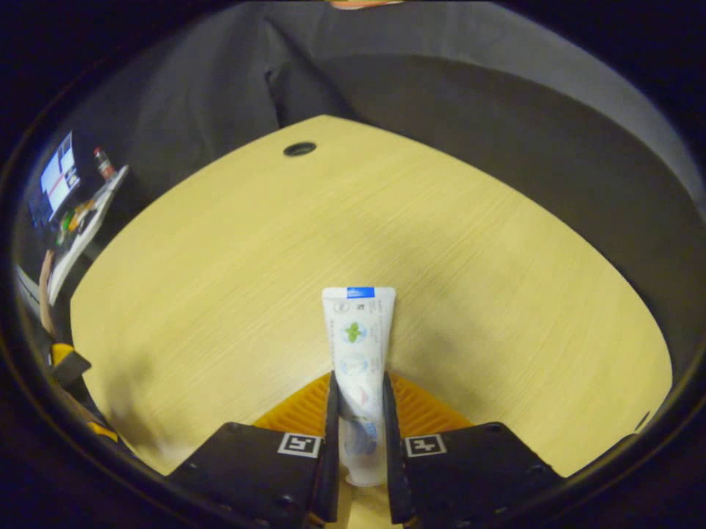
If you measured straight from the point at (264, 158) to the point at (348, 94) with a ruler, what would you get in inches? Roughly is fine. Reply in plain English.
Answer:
In the real scene, the point at (264, 158) and the point at (348, 94) are separated by 8 inches, point to point.
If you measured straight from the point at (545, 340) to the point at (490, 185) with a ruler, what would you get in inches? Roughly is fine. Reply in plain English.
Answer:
In the real scene, the point at (545, 340) and the point at (490, 185) are separated by 9 inches, point to point.
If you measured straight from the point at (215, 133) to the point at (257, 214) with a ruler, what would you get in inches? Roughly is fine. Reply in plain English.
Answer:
In the real scene, the point at (215, 133) and the point at (257, 214) are separated by 20 inches, point to point.
